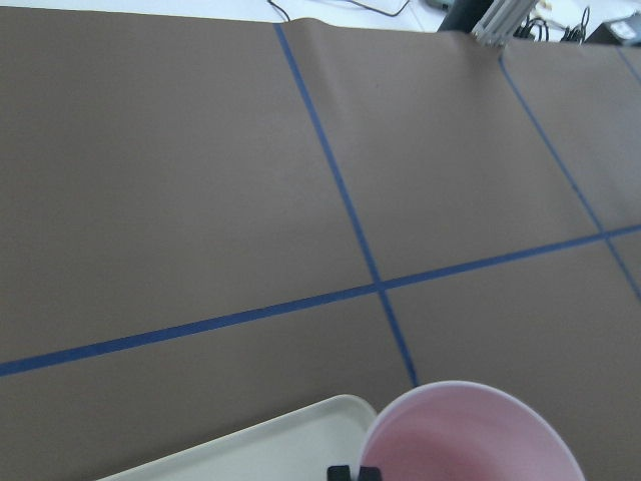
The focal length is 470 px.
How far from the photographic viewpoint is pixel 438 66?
731 millimetres

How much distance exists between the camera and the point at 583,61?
0.919 meters

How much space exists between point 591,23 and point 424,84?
0.880 metres

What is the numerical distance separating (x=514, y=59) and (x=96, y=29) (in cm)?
67.3

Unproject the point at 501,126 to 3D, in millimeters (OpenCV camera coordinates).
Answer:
(278, -180, 718)

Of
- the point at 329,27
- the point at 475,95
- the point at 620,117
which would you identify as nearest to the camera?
the point at 329,27

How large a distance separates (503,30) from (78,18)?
646 mm

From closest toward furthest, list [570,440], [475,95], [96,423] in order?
[96,423], [570,440], [475,95]

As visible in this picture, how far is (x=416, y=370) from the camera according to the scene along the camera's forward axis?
47.1 centimetres

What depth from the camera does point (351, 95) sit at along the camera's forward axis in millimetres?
629

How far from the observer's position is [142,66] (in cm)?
52.6

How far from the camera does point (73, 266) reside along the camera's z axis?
0.400 meters

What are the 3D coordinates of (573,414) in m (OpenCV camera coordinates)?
(0.279, 0.189, 0.514)

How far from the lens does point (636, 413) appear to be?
0.547 meters

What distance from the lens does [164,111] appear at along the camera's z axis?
0.508 metres

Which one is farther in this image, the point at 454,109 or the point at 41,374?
the point at 454,109

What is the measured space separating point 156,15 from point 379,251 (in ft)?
1.301

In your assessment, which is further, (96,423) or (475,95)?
(475,95)

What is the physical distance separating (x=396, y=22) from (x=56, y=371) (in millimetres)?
869

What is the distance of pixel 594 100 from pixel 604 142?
10.7 centimetres

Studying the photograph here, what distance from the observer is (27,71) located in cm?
47.2

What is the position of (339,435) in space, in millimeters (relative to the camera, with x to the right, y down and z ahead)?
(16, 169, 411)

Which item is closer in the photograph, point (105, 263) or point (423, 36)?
point (105, 263)
